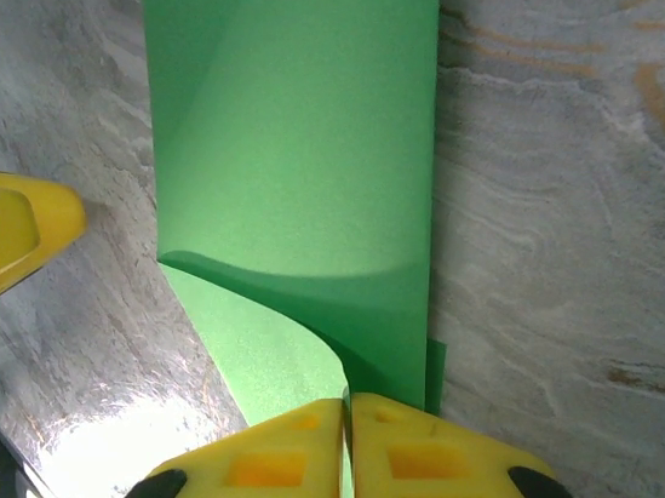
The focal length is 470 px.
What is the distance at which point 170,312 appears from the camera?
15.9 centimetres

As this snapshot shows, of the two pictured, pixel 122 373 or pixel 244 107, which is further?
pixel 122 373

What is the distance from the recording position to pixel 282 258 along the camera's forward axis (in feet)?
0.399

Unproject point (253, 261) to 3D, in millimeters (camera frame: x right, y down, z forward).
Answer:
(-21, 3, 128)

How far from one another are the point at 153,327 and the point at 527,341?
127 mm

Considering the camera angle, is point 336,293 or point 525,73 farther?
point 336,293

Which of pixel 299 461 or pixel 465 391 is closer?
pixel 299 461

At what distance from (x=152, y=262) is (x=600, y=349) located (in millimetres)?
134

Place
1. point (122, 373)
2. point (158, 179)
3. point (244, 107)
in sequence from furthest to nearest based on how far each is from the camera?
point (122, 373), point (158, 179), point (244, 107)

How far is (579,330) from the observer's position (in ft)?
0.271

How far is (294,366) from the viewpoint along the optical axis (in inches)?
4.94

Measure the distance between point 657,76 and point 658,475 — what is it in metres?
0.066

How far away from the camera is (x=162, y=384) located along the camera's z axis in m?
0.170

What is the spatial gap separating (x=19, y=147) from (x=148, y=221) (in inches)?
3.78

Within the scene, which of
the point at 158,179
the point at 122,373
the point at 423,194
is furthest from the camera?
the point at 122,373

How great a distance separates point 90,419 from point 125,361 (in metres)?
0.053

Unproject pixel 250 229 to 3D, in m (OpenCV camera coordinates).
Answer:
(-0.022, -0.005, 0.127)

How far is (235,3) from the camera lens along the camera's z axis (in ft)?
0.377

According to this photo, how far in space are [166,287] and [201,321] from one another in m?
0.019

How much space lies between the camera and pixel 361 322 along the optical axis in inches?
4.32

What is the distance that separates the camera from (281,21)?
108mm

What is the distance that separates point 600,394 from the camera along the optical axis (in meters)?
0.083

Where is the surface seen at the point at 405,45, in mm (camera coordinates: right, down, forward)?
(14, -40, 91)
